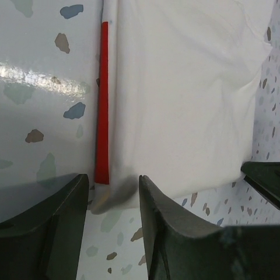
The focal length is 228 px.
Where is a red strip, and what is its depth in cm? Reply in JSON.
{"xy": [102, 105], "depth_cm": 14.7}
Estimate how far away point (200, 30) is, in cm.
19.1
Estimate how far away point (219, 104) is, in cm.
22.4
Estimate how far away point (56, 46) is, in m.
0.127
